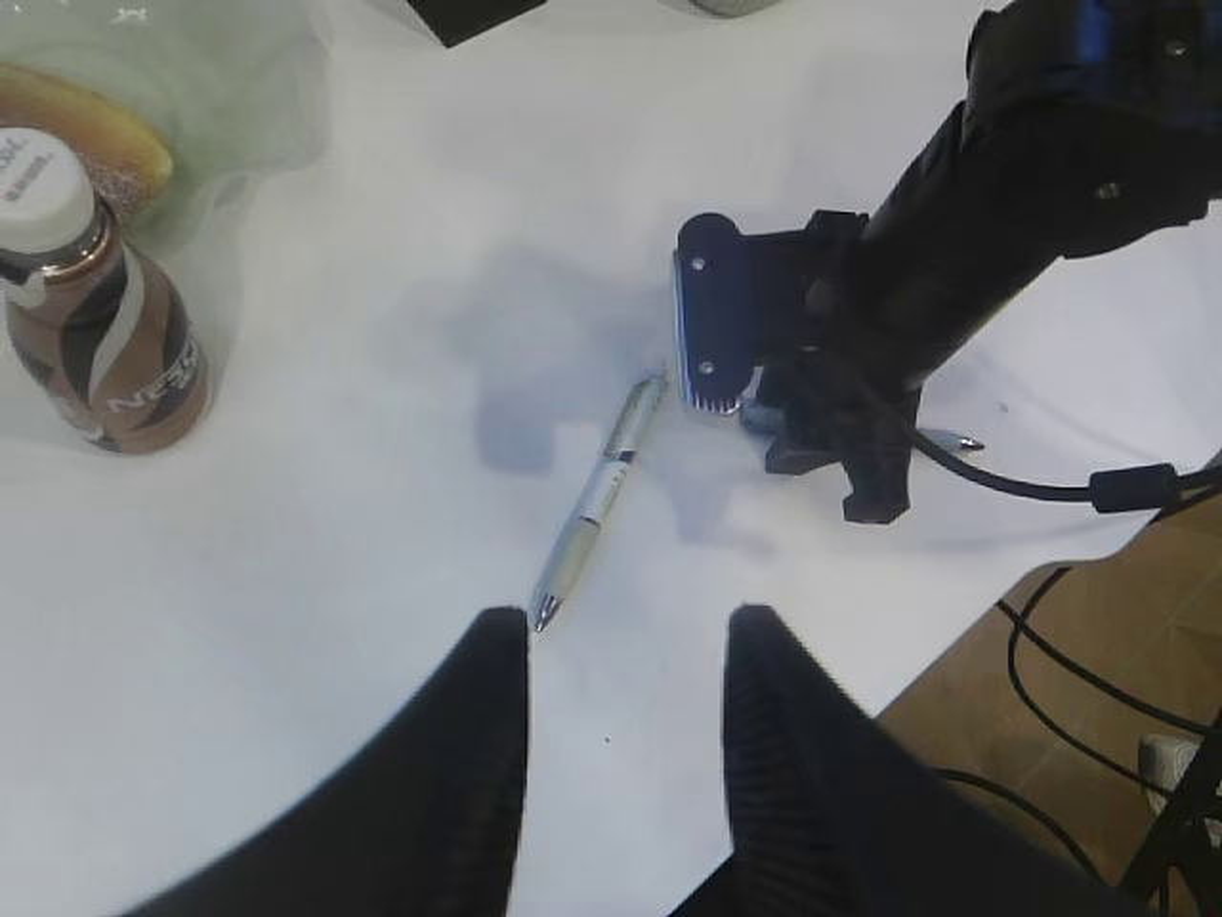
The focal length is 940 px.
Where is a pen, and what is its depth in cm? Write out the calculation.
Pixel: (583, 530)
Edge pixels: (534, 628), (658, 377)
Span in pixels = √((658 - 534)² + (628 - 377)²) = 280 px
Physical span ≈ 13.5 cm
Depth = focal length · physical span / span in pixels = 940 · 13.5 / 280 = 45.3 cm
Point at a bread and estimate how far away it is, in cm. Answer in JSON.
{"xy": [125, 153], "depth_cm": 39.5}
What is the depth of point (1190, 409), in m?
0.553
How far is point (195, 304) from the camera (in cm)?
43.0
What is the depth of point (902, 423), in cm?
36.7
